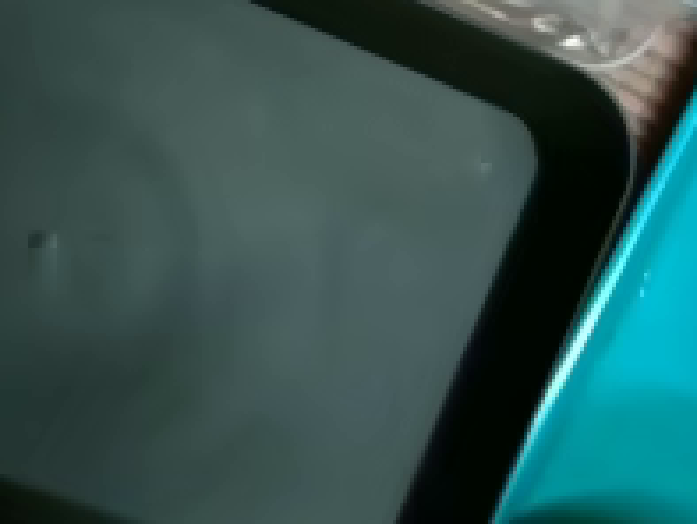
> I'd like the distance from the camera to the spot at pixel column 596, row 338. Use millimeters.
345
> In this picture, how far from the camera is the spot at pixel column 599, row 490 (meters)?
0.349
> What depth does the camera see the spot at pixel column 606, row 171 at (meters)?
0.309
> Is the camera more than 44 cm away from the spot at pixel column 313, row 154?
no
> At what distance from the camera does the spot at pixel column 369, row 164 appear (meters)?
0.327
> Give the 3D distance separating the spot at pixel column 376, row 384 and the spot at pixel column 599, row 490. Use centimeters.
7.7
